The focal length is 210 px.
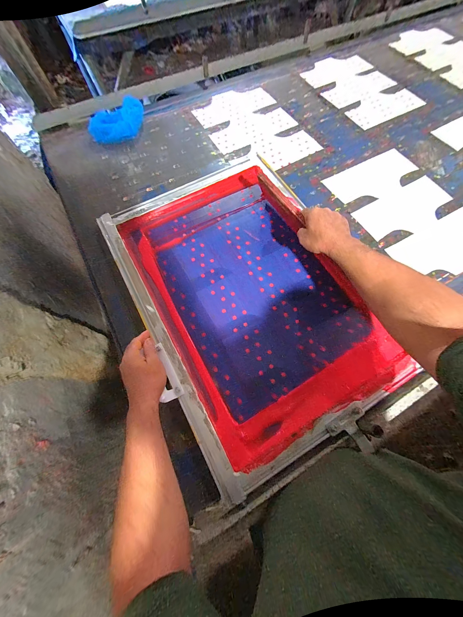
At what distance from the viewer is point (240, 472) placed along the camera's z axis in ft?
1.337

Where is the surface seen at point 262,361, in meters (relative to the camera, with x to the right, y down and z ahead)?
(0.072, 0.122, 0.494)

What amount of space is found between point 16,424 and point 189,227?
2.621 feet

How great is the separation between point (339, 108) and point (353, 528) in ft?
4.122

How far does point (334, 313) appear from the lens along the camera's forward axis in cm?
53.1

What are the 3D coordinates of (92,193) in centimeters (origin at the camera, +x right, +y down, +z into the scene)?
(-43.4, -36.2, 67.0)

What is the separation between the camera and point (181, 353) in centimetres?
48.9

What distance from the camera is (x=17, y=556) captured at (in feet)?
1.789

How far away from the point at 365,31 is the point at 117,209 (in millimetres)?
1551

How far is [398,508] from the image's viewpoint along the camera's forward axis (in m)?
0.331

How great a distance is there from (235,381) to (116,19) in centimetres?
203.2

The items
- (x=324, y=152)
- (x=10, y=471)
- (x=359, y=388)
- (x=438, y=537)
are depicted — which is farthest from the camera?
(x=324, y=152)

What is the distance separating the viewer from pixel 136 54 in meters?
1.328

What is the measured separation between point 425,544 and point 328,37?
1.806 metres

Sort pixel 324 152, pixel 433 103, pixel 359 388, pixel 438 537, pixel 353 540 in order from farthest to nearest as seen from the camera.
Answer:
pixel 433 103 → pixel 324 152 → pixel 359 388 → pixel 353 540 → pixel 438 537

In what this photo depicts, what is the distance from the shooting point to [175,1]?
1.264 metres

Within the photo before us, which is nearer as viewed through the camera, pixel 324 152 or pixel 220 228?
pixel 220 228

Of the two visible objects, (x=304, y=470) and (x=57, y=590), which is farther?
(x=57, y=590)

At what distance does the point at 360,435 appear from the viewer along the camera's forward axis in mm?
418

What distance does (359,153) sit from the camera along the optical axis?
2.433 feet

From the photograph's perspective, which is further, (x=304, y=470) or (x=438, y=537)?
(x=304, y=470)

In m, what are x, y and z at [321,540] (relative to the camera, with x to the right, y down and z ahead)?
(0.146, 0.375, 0.345)

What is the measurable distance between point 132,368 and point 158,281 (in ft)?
0.819
